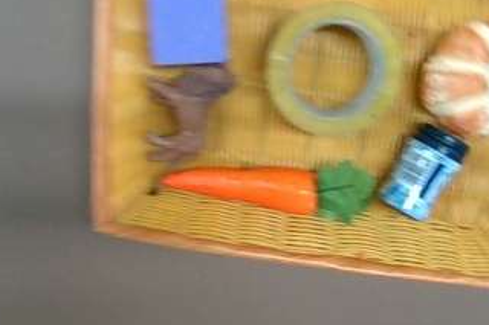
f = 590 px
estimated depth of the croissant (cm): 48.9
breadth of the tape (cm): 11.1
the tape at column 347, row 119 / the purple cube at column 187, row 12 distance (cm): 16.0
